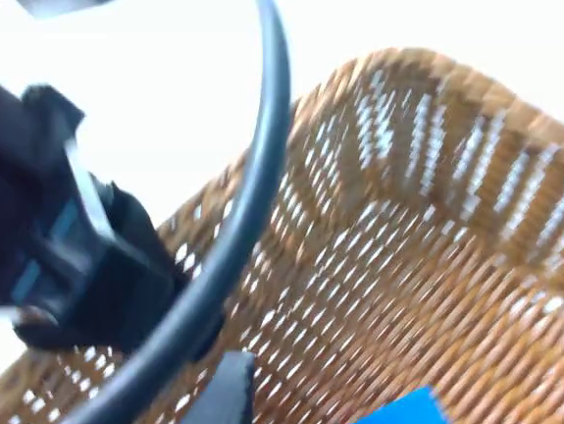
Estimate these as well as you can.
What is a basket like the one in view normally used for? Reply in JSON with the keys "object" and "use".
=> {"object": "basket", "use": "holding or carrying things"}
Hey, which is nearer the camera, the spot at pixel 418,228 or the spot at pixel 281,417?
=> The spot at pixel 281,417 is the nearer one.
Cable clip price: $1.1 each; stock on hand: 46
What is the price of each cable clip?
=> $1.1 each
Is the gap between the camera and the spot at pixel 323,69 smaller than 28 cm? True or false?
=> False.
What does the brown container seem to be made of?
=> It seems to be made of woven wicker or a similar material.
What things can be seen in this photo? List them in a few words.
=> Woven basket, dark gripper parts, curved grey cable, bright blue item
Looking at this photo, what's the depth of the basket at 435,230?
=> 39.3 cm or so.
Estimate how far from the lens the spot at pixel 392,321 is.
=> Close to 36.1 cm.
